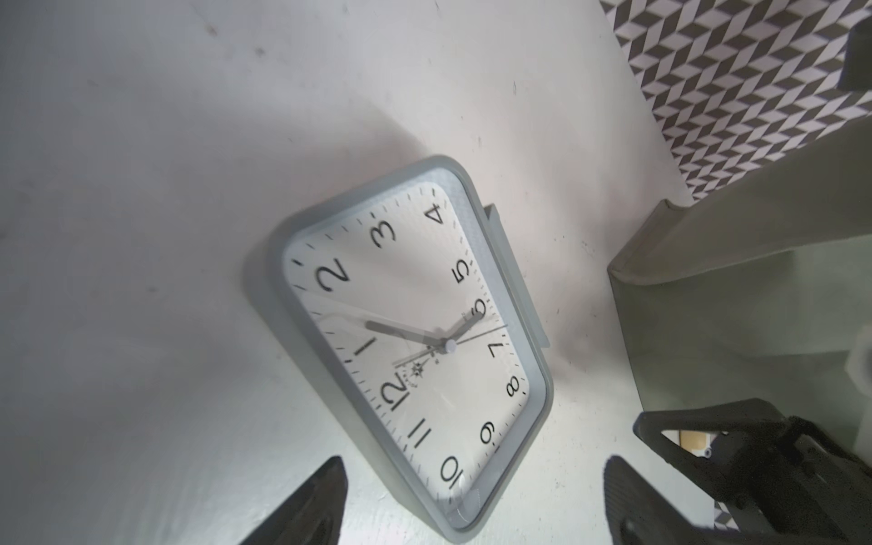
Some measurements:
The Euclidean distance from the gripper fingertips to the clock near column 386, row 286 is seven centimetres.
